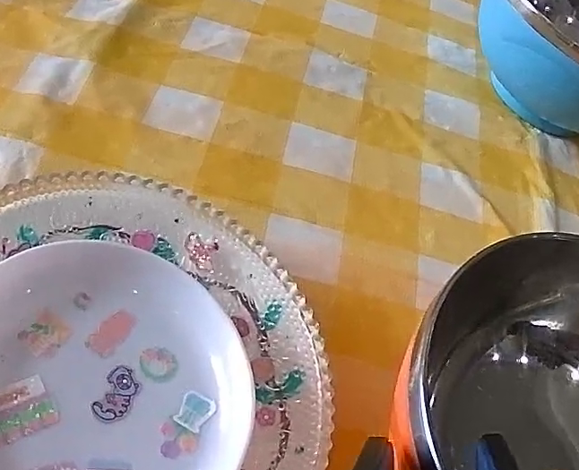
<question>Quick one: the point at [330, 0] or the point at [177, 339], which is farther out from the camera?</question>
<answer>the point at [330, 0]</answer>
<question>For this image, determine the depth of the point at [235, 400]. A rough figure will do.</question>
<answer>roughly 19 cm</answer>
<question>How far does the point at [98, 56] sit from the point at [254, 104]? A rough figure will do.</question>
<answer>roughly 7 cm</answer>
<question>What's the distance from my viewpoint to the point at [98, 56]? A rough figure will do.</question>
<answer>roughly 28 cm</answer>
<question>How far into the scene is the point at [567, 399], counting from the camera? A rough figure will do.</question>
<answer>roughly 18 cm</answer>
<question>Please report the distance between the lens and the point at [254, 104]. A rough figure will do.</question>
<answer>roughly 29 cm</answer>
